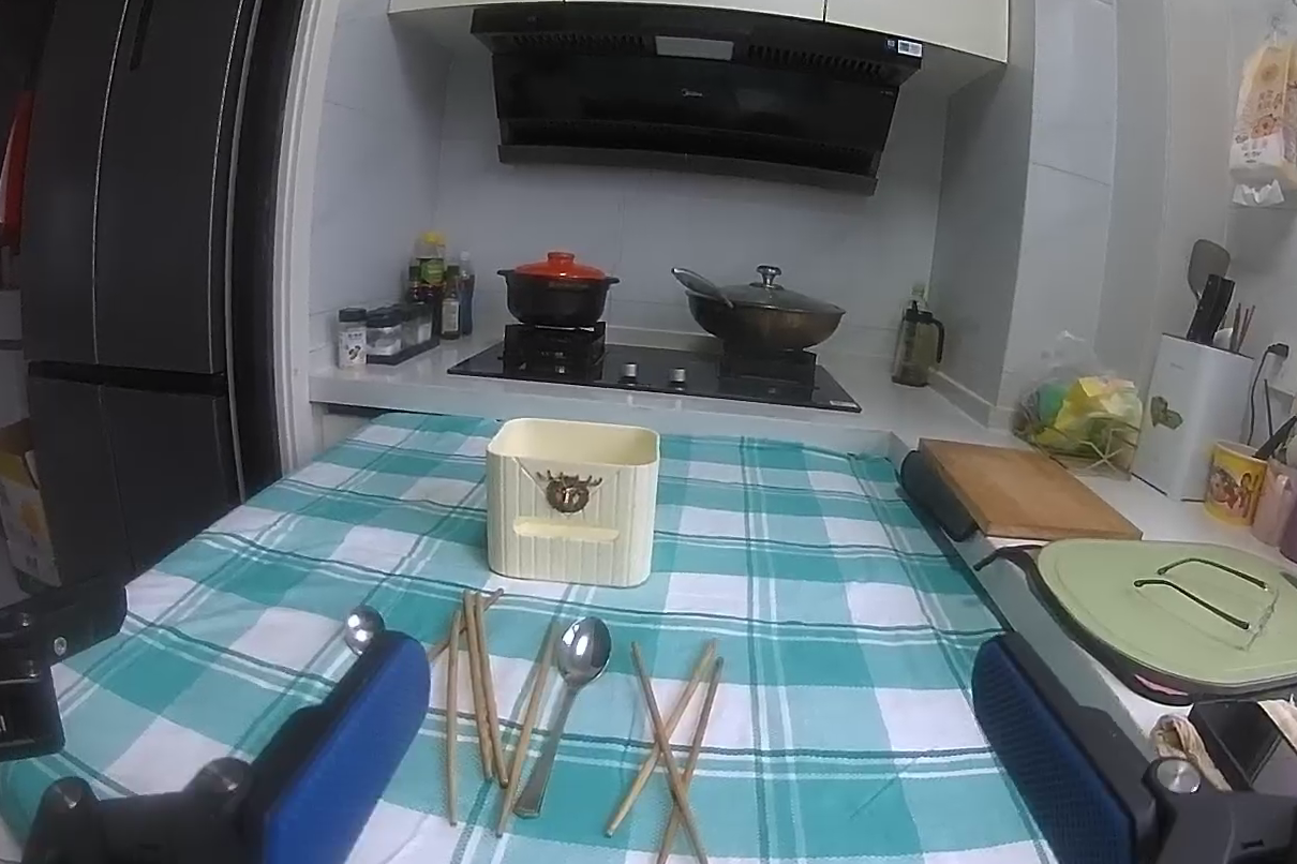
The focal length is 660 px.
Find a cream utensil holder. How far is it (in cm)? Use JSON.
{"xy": [569, 489], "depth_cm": 59.3}
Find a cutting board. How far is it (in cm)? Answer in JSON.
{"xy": [1016, 493], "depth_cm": 74.8}
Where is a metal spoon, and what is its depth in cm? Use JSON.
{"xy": [581, 648], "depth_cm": 49.7}
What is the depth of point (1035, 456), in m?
0.932
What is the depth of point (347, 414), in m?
1.093
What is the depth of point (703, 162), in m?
1.439
